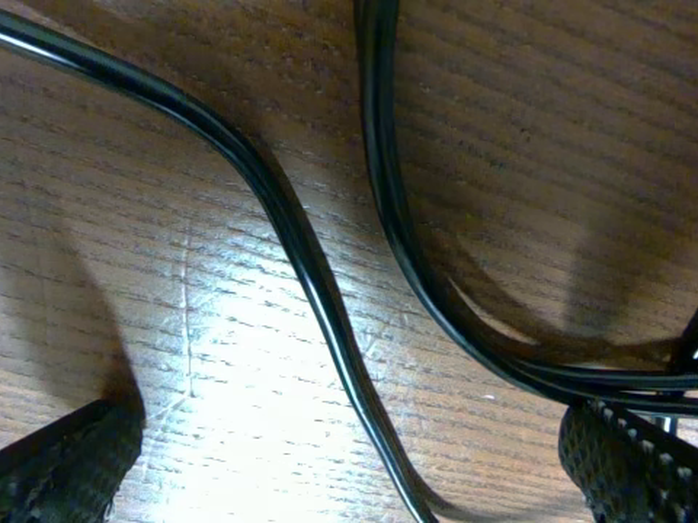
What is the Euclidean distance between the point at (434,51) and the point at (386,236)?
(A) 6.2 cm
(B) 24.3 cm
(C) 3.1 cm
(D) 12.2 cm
C
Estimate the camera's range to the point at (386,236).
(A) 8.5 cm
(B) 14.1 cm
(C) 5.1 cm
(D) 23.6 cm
A
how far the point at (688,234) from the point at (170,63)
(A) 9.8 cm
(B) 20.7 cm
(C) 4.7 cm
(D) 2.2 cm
A
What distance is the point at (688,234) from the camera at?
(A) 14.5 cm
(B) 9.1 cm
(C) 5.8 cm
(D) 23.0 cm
B
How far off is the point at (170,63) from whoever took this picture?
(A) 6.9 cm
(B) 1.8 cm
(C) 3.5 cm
A
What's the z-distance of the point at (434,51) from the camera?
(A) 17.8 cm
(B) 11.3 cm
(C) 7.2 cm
C
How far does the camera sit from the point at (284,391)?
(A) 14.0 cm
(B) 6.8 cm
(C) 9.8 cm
C
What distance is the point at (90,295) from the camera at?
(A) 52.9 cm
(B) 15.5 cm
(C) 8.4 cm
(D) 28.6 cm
C
